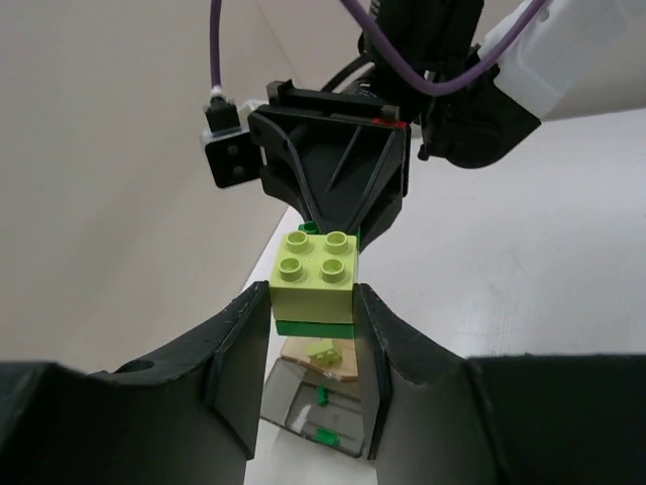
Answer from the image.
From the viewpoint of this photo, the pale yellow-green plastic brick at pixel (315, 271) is 14 centimeters away.
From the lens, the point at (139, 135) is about 58 centimeters away.
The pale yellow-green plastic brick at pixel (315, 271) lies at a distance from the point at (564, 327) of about 43 centimeters.
